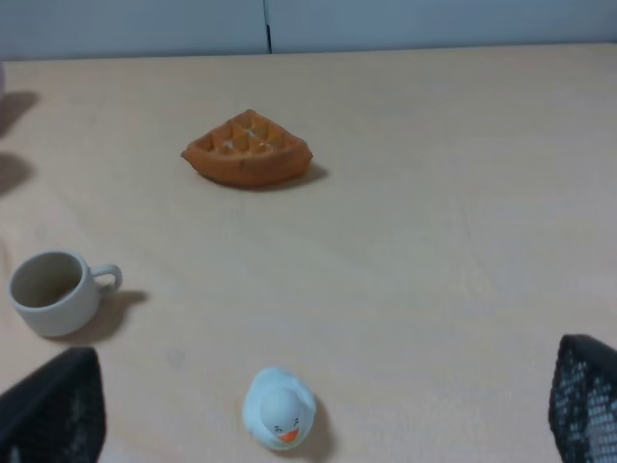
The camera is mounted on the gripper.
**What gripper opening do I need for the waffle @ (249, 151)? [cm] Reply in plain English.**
8.2 cm wide.

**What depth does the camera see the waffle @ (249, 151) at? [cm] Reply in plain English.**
It's about 50.3 cm away.

